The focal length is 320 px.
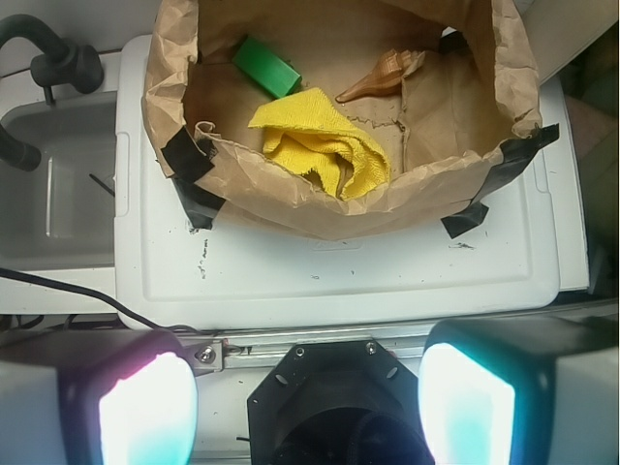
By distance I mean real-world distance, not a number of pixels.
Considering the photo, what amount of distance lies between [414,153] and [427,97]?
56 mm

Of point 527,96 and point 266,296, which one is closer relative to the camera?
point 527,96

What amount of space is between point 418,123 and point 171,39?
0.727ft

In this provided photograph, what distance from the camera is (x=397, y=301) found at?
0.286 m

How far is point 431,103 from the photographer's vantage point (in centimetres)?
29.6

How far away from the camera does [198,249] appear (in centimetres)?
29.8

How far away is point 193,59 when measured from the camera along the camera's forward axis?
0.197 m

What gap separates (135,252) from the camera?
0.984 feet

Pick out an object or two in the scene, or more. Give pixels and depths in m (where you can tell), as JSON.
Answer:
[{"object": "white table", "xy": [338, 271], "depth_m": 0.291}, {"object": "shell", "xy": [380, 77], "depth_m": 0.287}, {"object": "grey sink", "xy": [49, 195]}]

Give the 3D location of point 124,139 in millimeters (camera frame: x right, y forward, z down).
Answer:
(-170, 311, -97)

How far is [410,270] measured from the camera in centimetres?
28.9

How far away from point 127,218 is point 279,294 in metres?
0.164

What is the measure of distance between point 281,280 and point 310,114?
0.147 metres

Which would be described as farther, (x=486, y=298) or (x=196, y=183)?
(x=486, y=298)

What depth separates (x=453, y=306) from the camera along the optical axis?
0.933ft

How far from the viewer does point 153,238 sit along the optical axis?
0.990 feet

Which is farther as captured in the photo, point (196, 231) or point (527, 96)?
point (196, 231)

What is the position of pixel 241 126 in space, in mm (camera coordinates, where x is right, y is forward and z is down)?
(-50, 299, -104)
